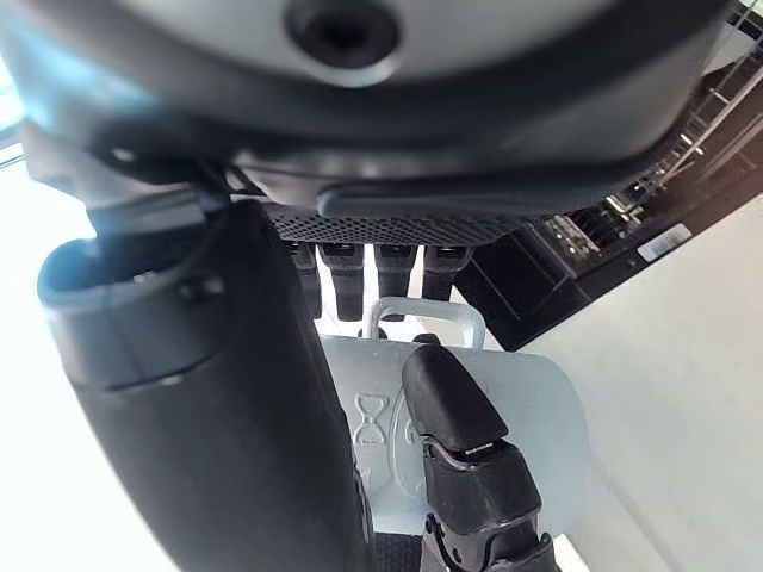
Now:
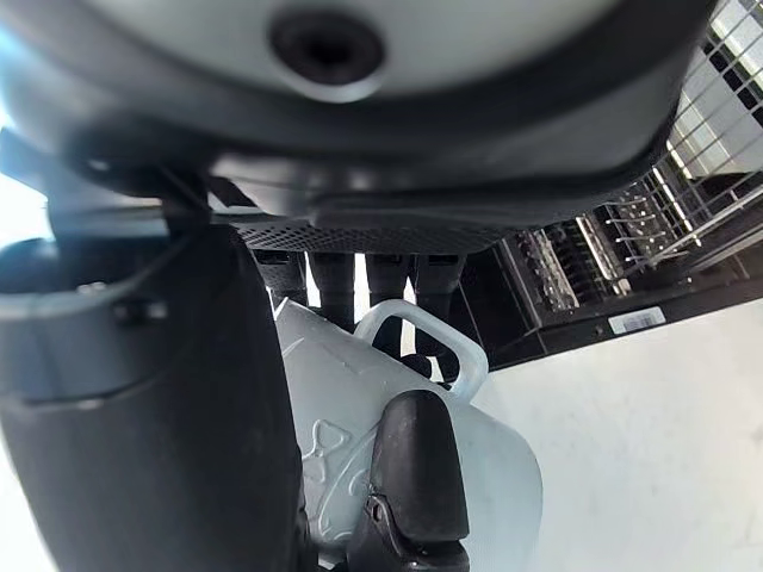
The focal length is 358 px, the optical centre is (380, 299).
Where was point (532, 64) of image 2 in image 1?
on the gripper
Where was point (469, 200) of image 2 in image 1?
on the gripper
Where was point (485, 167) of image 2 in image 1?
on the gripper
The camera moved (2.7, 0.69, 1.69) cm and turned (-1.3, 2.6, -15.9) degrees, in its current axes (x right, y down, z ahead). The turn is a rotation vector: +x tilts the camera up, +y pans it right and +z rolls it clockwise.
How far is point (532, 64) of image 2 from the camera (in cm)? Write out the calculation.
In image 1: it moves with the camera, so can't triangulate
Estimated depth ≈ 4.4 cm
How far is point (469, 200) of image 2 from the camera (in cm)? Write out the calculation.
In image 1: it moves with the camera, so can't triangulate
Estimated depth ≈ 6.1 cm
